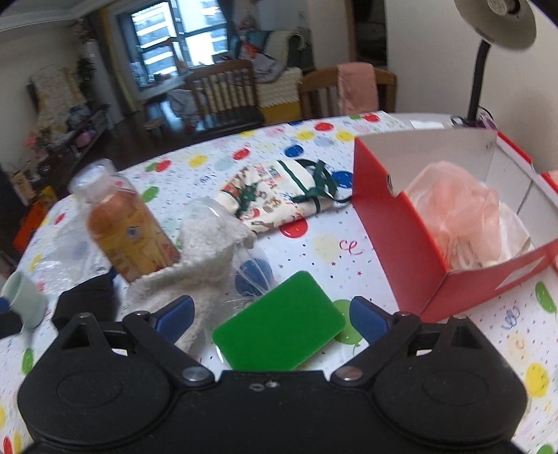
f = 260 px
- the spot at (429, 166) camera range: 0.241 m
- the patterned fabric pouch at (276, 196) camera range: 0.355 m
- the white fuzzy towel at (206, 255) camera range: 0.201 m
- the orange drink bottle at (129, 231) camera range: 0.196 m
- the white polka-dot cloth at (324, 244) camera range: 0.314 m
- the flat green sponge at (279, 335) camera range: 0.208 m
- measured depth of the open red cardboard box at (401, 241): 0.218 m
